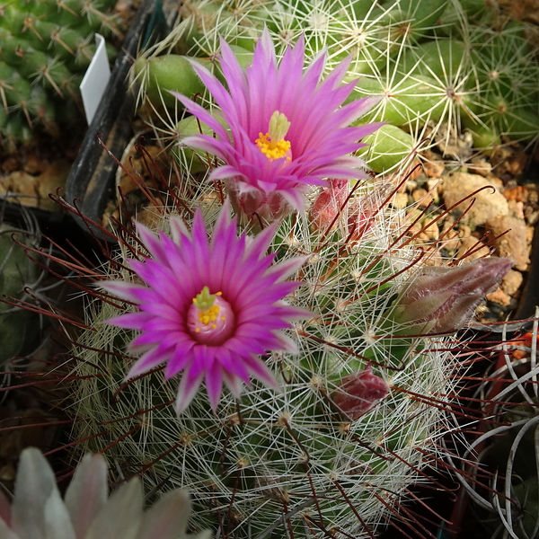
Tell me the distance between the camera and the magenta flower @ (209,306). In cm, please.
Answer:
11 cm.
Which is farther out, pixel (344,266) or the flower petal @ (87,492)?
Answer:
Pixel (344,266).
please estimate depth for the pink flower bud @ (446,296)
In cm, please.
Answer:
12 cm.
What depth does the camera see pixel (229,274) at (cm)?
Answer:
11 cm.
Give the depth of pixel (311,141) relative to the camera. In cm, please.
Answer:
12 cm.
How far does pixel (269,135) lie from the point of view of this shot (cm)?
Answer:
12 cm.
